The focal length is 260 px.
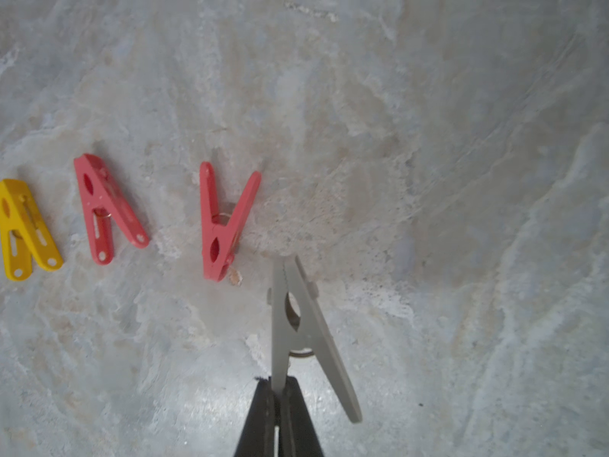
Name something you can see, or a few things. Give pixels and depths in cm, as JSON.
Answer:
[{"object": "grey clothespin", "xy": [279, 340], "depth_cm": 8.3}, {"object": "red clothespin", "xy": [228, 233], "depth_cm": 12.4}]

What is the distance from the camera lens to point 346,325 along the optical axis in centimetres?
13.5

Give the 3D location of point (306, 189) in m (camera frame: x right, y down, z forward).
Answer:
(0.000, -0.018, 0.133)

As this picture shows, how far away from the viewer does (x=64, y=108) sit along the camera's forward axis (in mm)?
139

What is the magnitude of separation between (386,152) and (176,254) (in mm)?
122

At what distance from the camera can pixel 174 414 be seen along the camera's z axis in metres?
0.14

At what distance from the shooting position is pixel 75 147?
140 millimetres

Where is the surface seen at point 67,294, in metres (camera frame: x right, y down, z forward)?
(-0.151, 0.039, 0.145)

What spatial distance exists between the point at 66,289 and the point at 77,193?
0.06 metres

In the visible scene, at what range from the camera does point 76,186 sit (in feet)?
0.46

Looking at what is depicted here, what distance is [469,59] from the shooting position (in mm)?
126

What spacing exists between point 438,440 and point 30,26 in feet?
1.02

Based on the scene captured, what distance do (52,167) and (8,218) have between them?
0.04m

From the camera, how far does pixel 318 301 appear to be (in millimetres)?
135

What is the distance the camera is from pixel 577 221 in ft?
0.42
